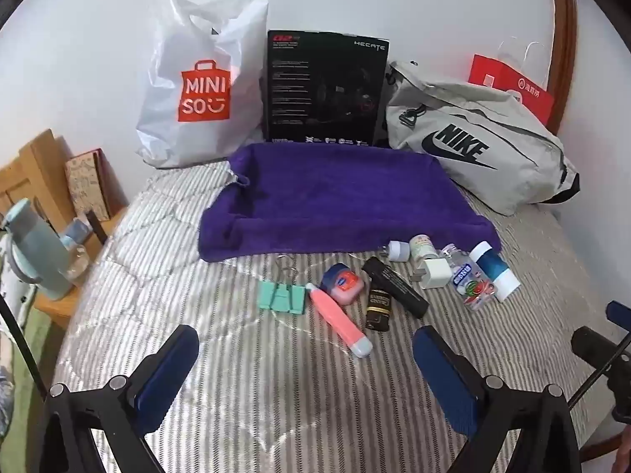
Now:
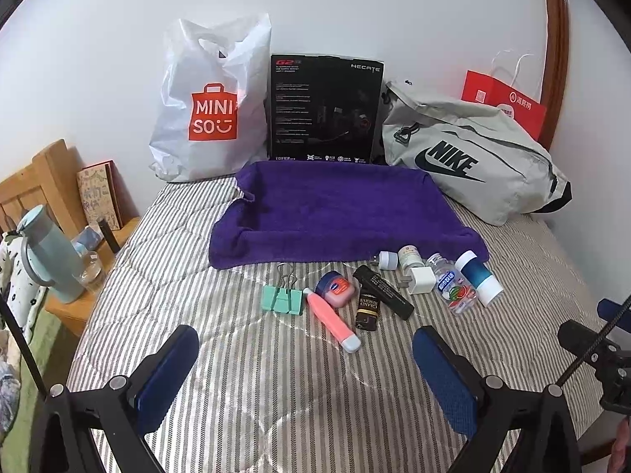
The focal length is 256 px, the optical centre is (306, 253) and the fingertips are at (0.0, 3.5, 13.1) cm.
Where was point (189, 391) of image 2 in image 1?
[179, 404]
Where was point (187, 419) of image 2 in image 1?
[178, 435]
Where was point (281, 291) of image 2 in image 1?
[281, 287]
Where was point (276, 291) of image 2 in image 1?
[275, 287]
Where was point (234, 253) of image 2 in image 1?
[227, 244]
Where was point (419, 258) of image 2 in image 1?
[432, 249]
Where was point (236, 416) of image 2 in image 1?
[233, 432]
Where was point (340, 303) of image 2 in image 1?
[348, 300]
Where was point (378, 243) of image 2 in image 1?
[385, 232]
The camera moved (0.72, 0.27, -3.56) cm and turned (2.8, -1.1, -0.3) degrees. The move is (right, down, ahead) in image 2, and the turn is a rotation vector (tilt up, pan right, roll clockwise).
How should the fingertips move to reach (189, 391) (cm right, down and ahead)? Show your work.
Same point in image 1: (179, 404)
Lens distortion: too large to triangulate
Estimated depth: about 19.8 cm
Right of the camera: about -11.0 cm
Down from the camera: about 12.9 cm
From the fingertips = (right, down, depth) - fingertips = (-11.0, 12.9, 19.8) - (0.0, 3.5, 13.1) = (-11.0, 9.4, 6.7) cm
Between the fingers? no
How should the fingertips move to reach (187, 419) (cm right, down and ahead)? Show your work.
Same point in image 1: (178, 435)
Lens distortion: too large to triangulate
Estimated depth: about 17.7 cm
Right of the camera: about -10.7 cm
Down from the camera: about 14.9 cm
From the fingertips = (right, down, depth) - fingertips = (-10.7, 14.9, 17.7) - (0.0, 3.5, 13.1) = (-10.7, 11.4, 4.6) cm
Between the fingers? no
